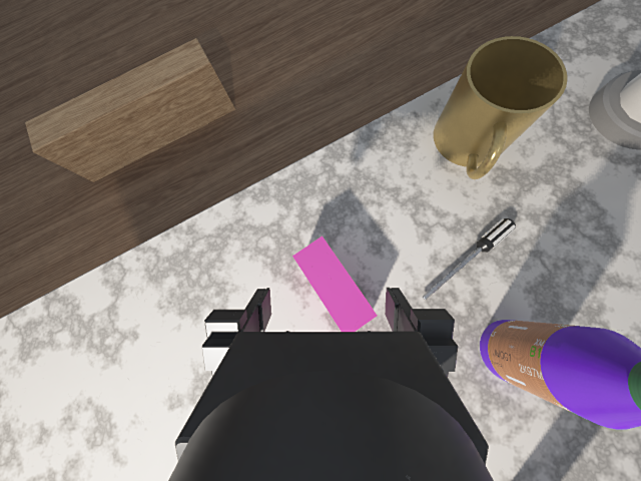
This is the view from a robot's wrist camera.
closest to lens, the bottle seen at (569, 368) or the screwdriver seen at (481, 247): The bottle.
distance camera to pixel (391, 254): 28 cm.
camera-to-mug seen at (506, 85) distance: 27 cm.
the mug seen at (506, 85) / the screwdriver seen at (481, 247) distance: 17 cm.
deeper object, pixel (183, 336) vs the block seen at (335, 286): Pixel (183, 336).
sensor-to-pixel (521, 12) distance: 144 cm.
